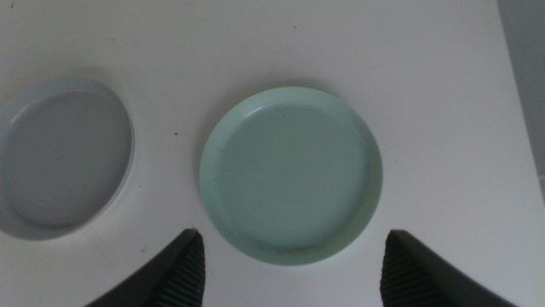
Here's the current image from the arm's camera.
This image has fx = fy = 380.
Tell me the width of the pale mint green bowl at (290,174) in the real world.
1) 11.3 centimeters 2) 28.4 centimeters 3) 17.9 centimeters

3

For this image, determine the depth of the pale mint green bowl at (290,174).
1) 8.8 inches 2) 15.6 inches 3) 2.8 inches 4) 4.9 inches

2

